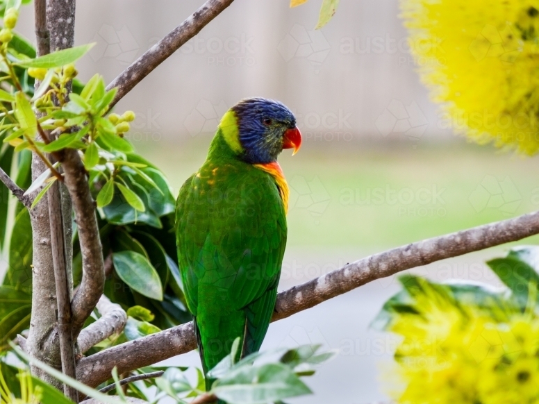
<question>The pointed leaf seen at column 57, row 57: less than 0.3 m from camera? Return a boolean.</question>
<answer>false</answer>
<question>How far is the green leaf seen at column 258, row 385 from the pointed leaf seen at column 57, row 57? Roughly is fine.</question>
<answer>0.24 m</answer>
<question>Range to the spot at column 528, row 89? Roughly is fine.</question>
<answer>0.58 m</answer>
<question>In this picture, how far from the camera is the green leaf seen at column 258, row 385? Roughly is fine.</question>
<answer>0.55 m</answer>
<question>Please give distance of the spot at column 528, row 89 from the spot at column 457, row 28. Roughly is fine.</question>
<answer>0.06 m</answer>
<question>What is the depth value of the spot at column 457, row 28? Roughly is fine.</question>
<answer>0.57 m</answer>
